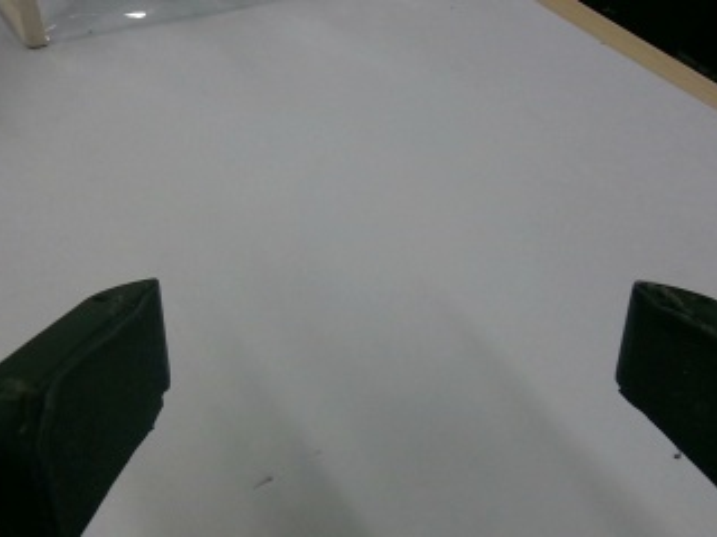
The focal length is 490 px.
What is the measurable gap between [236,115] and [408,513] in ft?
0.666

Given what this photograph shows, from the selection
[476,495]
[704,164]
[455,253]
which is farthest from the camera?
[704,164]

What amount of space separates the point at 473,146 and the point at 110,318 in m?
0.234

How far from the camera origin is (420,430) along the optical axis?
0.168 metres

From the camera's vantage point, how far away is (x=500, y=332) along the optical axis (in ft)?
0.651

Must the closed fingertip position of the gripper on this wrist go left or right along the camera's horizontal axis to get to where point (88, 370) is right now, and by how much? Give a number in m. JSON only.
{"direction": "left", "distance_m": 0.043}

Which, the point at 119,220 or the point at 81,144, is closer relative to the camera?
the point at 119,220

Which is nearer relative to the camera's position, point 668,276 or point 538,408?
point 538,408

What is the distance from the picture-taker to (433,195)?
0.789ft

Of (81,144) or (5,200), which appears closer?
(5,200)

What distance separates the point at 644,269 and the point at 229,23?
0.914 feet

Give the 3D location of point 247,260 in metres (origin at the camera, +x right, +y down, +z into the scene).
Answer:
(-0.046, -0.003, 0.199)

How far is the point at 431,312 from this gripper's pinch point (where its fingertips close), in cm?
9.0

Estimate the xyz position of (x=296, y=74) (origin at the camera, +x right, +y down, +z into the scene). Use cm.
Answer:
(-3.6, -11.4, 28.4)

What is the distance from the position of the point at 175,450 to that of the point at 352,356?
6.7 centimetres

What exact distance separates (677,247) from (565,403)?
121mm

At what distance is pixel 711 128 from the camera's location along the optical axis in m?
0.320

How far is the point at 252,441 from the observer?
0.157m

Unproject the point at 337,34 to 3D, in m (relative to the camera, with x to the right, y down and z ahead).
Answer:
(-0.014, -0.154, 0.319)

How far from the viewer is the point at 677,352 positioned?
0.078 metres

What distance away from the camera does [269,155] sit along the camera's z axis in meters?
0.239

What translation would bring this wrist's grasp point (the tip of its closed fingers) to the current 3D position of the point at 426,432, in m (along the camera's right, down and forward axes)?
(0.016, 0.050, 0.056)

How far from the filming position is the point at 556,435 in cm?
17.6

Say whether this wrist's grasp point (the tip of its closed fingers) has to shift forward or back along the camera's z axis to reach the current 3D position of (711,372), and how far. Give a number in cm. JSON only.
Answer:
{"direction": "back", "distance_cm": 4.0}

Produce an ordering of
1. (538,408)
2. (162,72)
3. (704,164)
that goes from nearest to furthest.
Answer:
(538,408) → (162,72) → (704,164)

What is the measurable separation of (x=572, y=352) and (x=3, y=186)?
24.6 cm

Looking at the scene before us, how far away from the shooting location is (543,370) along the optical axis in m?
0.191
